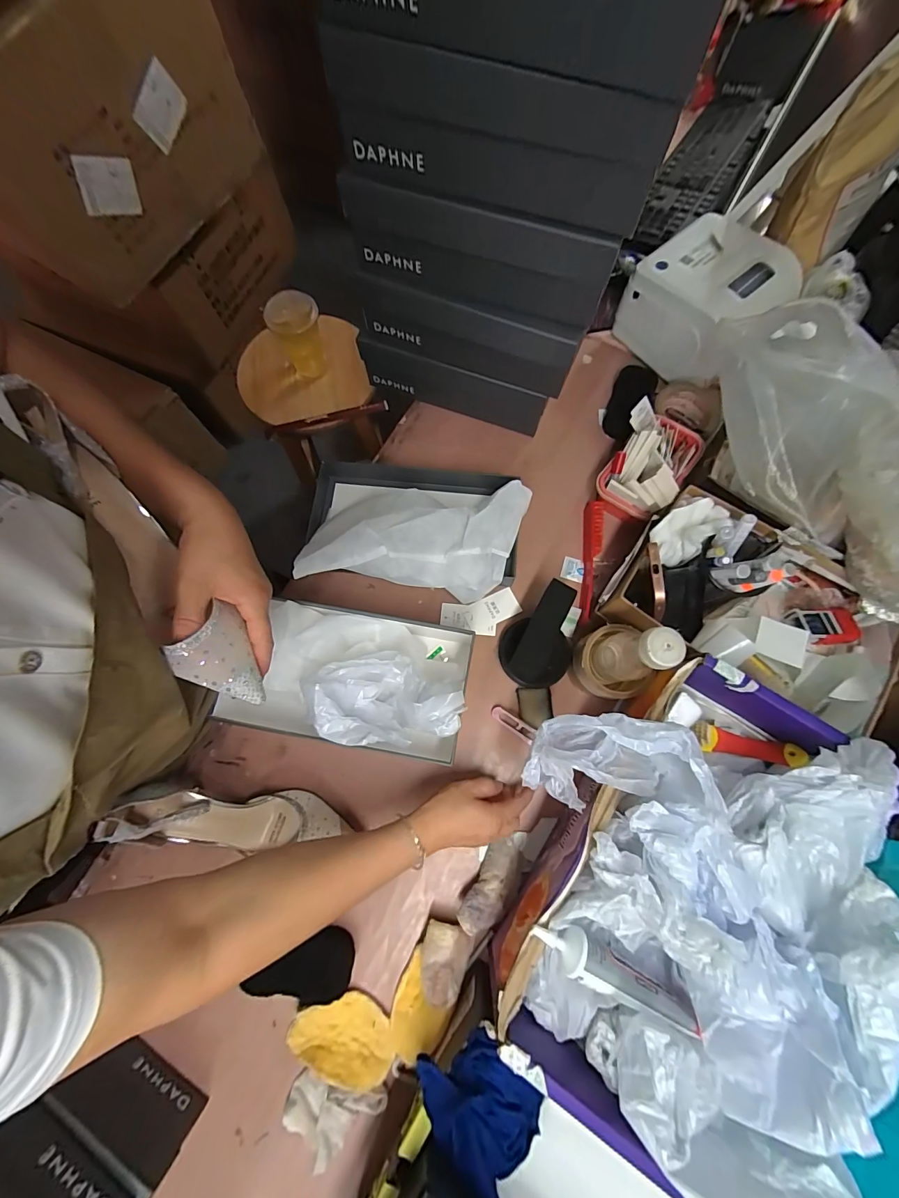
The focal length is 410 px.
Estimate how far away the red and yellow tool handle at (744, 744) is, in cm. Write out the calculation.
Opposite edges: (693, 730), (808, 762)
True size ~ 13.6 cm
Size in pixels = sqrt((808 - 693)**2 + (762 - 730)**2) = 119 px
Distance = focal length * true size / size in pixels = 410 * 13.6 / 119 = 46.9 cm
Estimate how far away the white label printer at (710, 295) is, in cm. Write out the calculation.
Opposite edges: (642, 363), (769, 238)
True size ~ 28.3 cm
Size in pixels = sqrt((769 - 642)**2 + (363 - 238)**2) = 178 px
Distance = focal length * true size / size in pixels = 410 * 28.3 / 178 = 65.2 cm
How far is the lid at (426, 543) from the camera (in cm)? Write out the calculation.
Opposite edges: (313, 512), (516, 542)
True size ~ 28.3 cm
Size in pixels = sqrt((516 - 313)**2 + (542 - 512)**2) = 205 px
Distance = focal length * true size / size in pixels = 410 * 28.3 / 205 = 56.6 cm
